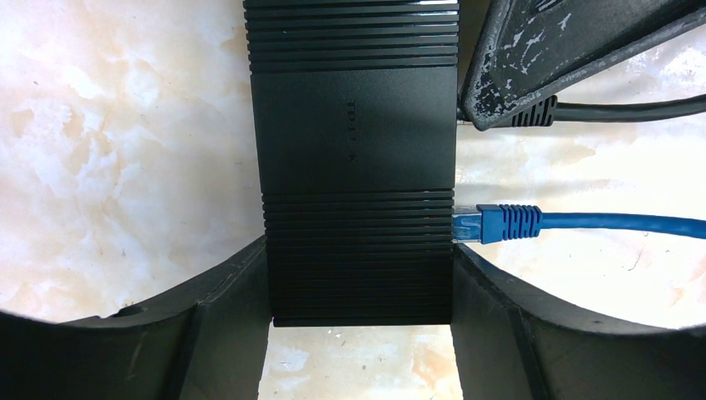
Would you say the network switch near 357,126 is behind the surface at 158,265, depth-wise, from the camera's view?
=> No.
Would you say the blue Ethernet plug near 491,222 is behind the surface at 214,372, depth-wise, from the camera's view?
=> Yes.
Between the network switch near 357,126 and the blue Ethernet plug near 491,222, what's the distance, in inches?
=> 2.5 in.
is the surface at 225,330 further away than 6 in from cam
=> No.
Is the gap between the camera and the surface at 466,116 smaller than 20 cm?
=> Yes.
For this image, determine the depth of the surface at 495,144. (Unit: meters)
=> 0.150 m.
